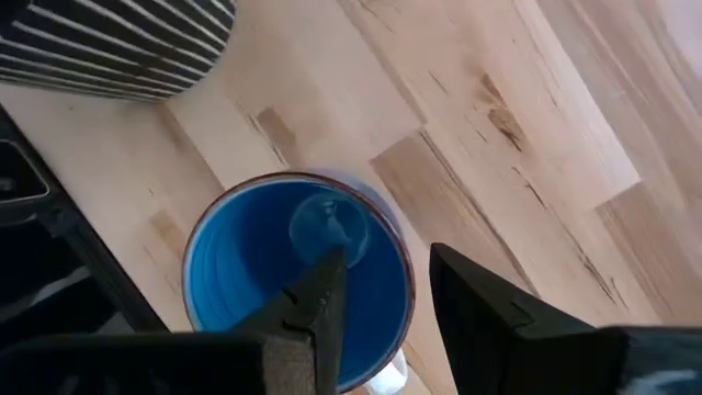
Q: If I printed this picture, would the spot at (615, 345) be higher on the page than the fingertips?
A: No.
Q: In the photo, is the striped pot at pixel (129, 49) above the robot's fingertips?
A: Yes.
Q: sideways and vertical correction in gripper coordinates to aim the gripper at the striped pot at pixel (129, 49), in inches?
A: The gripper should go 4.4 inches to the left and 2.5 inches up.
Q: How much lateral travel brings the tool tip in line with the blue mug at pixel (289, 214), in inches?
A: Something like 2.1 inches to the left.
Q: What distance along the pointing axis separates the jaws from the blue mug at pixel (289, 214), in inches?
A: 4.3 inches ahead.
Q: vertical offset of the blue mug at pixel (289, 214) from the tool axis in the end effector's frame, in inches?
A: The gripper's vertical error to the blue mug at pixel (289, 214), expressed in its own frame, is 1.2 inches down.
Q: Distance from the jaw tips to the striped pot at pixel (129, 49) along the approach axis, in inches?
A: Looks like 2.9 inches.
